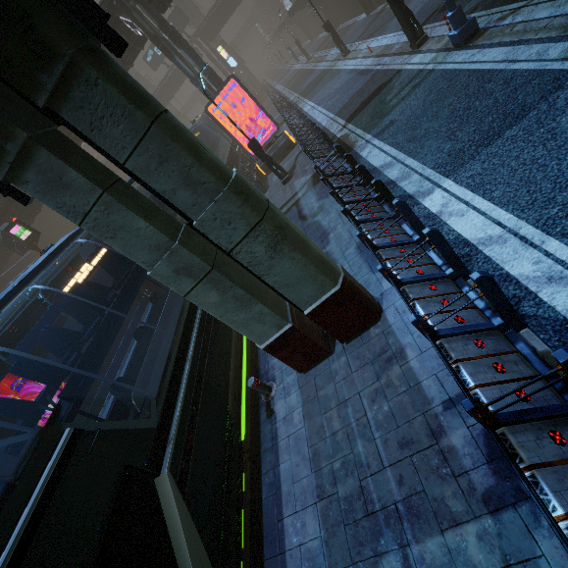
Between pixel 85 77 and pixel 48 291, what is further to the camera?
pixel 48 291

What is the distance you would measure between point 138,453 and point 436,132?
965cm

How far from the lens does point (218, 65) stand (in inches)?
1779

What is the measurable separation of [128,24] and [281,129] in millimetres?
11466

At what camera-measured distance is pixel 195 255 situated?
481cm

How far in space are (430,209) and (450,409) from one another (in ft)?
14.0

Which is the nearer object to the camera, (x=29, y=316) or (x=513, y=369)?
(x=513, y=369)

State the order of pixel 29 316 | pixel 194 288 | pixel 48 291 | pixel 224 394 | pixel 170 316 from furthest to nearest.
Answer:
pixel 48 291
pixel 29 316
pixel 170 316
pixel 224 394
pixel 194 288

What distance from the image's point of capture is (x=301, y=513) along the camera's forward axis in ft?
15.6

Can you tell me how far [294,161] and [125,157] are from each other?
13.8 meters

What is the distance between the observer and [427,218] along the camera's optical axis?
21.7 feet

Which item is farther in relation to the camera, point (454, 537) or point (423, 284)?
point (423, 284)

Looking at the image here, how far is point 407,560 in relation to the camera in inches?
138

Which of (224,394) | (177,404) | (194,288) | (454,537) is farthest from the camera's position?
(224,394)

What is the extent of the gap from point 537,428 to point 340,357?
3.40 m

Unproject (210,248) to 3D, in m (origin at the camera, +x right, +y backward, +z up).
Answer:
(-1.24, -5.32, 0.59)

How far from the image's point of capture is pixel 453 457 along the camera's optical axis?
12.4 feet

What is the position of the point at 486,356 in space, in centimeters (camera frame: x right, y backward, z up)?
(236, -364, -85)

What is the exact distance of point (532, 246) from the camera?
460cm

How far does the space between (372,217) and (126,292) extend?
18.4ft

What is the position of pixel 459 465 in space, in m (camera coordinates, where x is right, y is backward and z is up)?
(2.08, -3.68, -2.16)

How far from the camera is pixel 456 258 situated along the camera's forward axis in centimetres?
475

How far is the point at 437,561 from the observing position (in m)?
3.32
